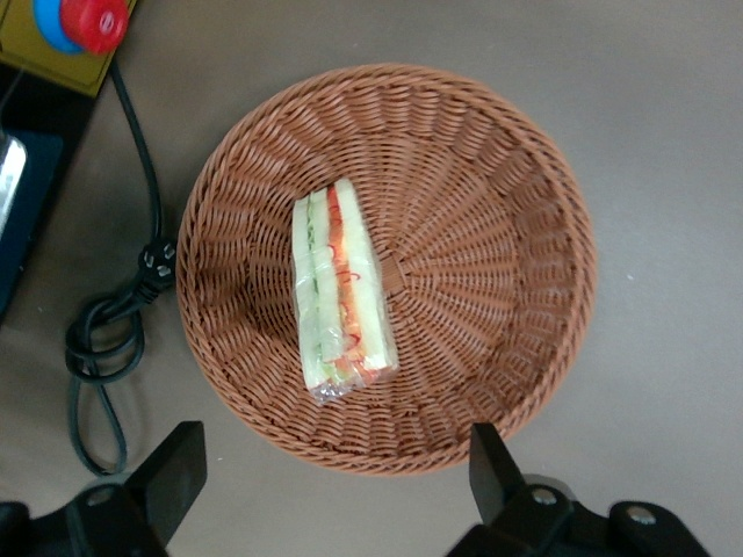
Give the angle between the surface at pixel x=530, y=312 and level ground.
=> 53 degrees
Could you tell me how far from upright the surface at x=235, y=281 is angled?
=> 32 degrees
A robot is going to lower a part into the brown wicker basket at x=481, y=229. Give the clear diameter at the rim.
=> 27.2 centimeters
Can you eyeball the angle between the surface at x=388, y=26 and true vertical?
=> 90 degrees
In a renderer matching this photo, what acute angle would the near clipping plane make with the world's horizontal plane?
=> 9 degrees
